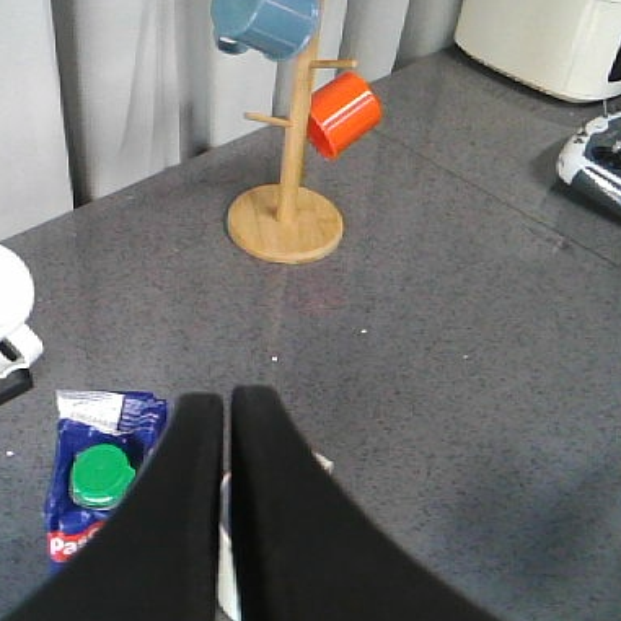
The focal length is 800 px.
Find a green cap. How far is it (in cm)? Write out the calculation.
Location: (103, 473)
Opposite edges: (102, 444), (102, 507)
Size in the image = 507 - 444 = 63 px
Real size ≈ 3.4 cm
Depth = focal length · real size / size in the image = 800 · 3.4 / 63 = 43.2 cm
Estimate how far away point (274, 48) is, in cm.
70.2
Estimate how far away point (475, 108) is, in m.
1.106
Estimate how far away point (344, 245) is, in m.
0.875
